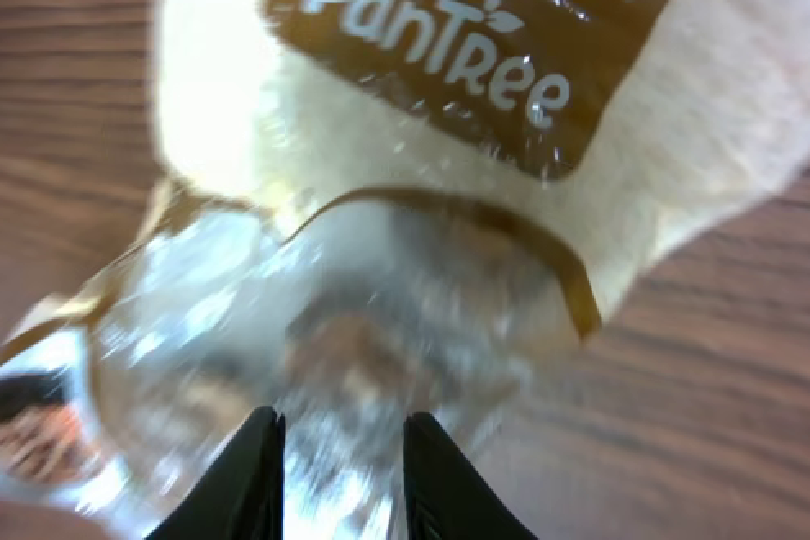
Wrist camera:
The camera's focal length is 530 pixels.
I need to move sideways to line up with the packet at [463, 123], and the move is 1.0 in to the right.
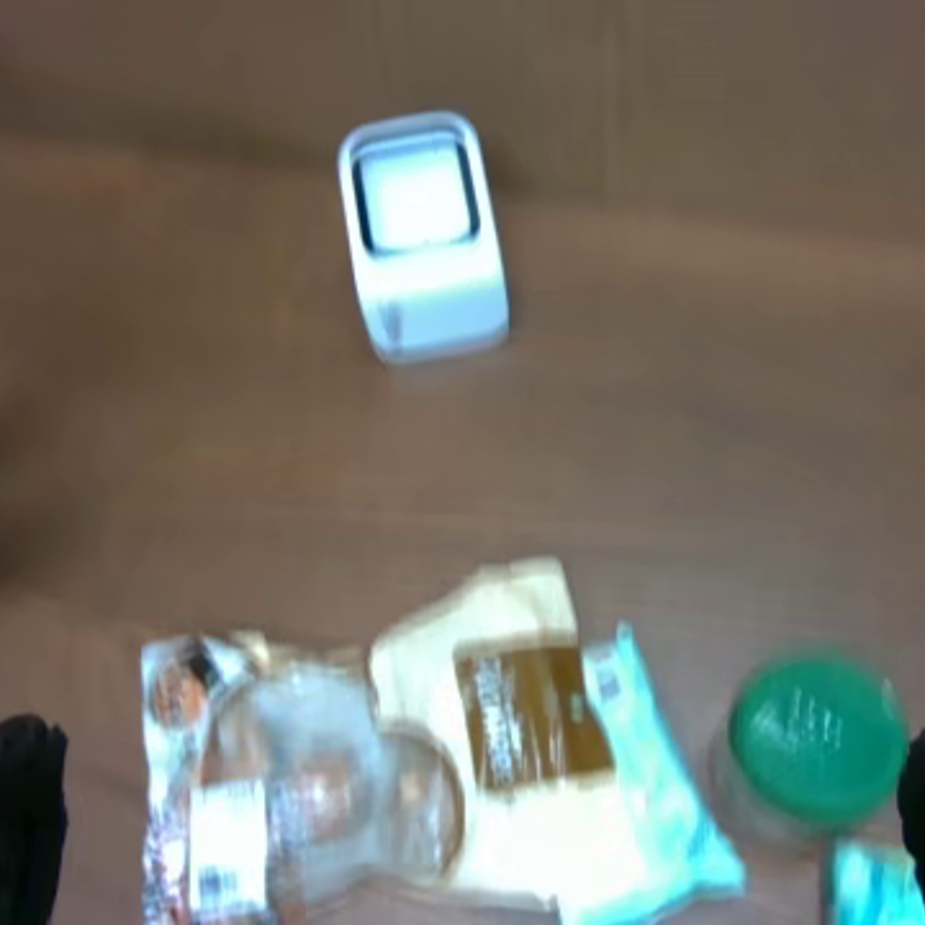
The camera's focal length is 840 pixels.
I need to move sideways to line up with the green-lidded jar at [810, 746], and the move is 4.6 in to the right.
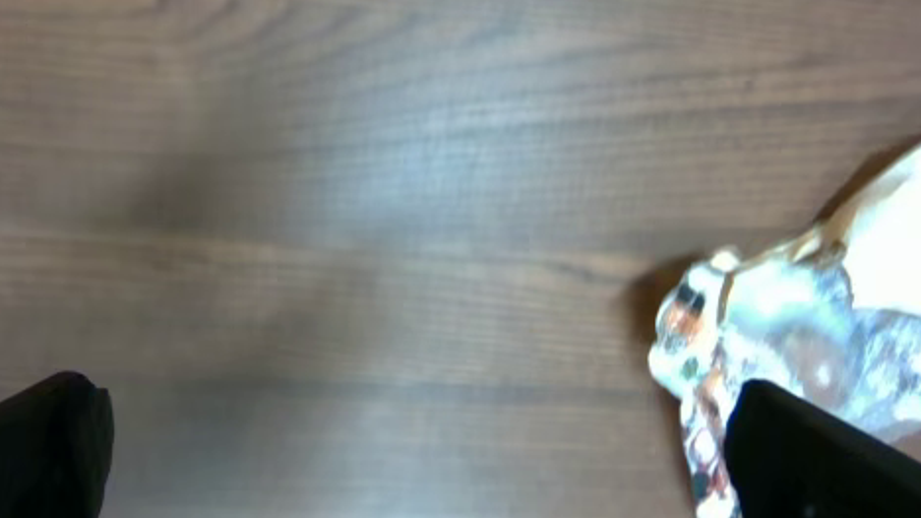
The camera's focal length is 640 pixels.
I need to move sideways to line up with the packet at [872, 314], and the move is 9.8 in to the right.
